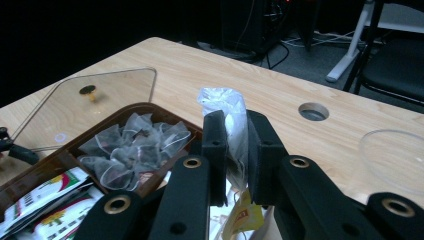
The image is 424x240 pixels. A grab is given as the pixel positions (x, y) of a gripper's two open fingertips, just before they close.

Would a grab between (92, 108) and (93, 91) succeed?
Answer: Yes

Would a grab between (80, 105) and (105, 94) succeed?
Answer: Yes

